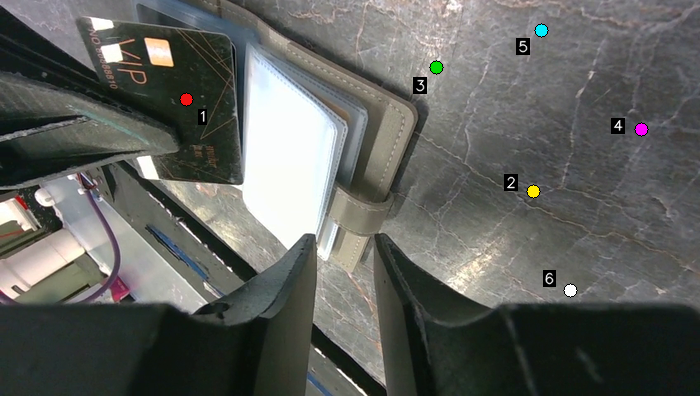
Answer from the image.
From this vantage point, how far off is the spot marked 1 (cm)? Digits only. 15.9
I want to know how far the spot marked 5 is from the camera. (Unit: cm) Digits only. 9.2
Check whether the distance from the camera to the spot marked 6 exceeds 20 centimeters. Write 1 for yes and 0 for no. 0
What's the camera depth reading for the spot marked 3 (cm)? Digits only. 11.4
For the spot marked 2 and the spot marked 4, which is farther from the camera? spot marked 2
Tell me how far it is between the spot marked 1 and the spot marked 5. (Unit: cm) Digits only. 14.0
